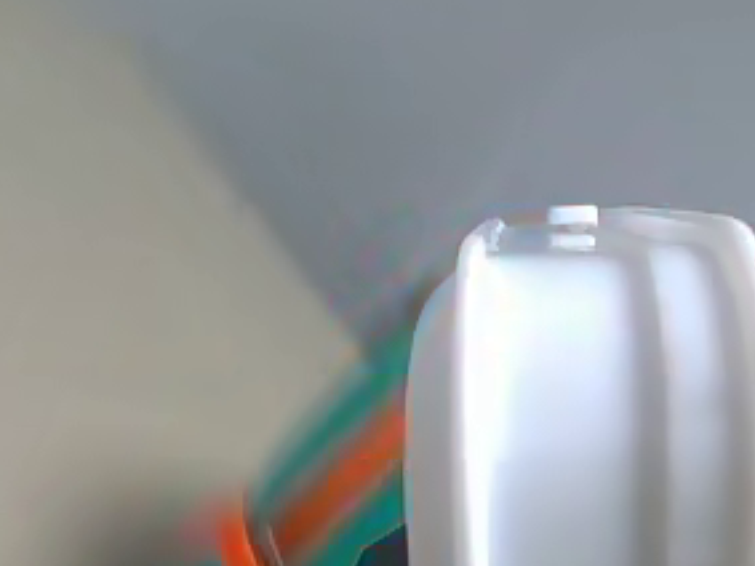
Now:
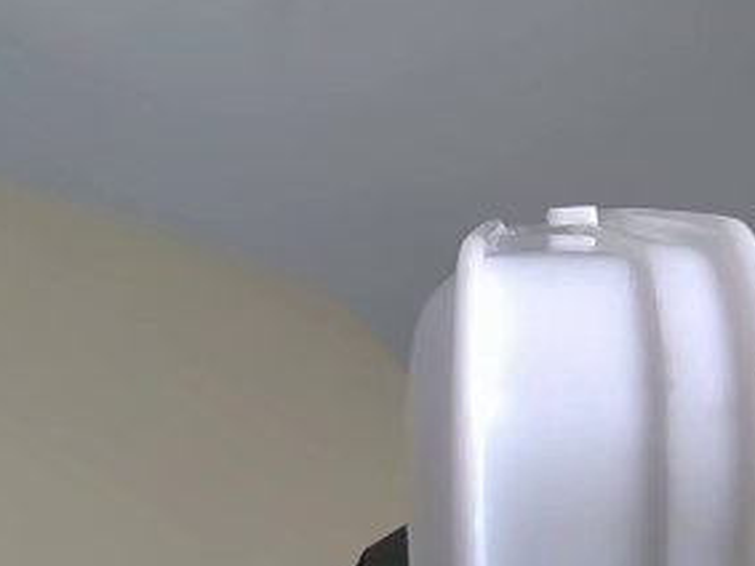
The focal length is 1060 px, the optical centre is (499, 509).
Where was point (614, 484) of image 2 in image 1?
moved
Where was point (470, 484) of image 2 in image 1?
moved
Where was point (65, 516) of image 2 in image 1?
out of view
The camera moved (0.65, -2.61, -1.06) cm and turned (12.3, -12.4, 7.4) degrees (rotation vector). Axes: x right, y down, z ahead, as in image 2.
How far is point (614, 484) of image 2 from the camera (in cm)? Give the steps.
Match in image 1: it moved, so can't triangulate
Estimated depth ≈ 7.0 cm
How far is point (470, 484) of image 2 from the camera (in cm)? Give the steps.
Match in image 1: it moved, so can't triangulate
Estimated depth ≈ 6.9 cm
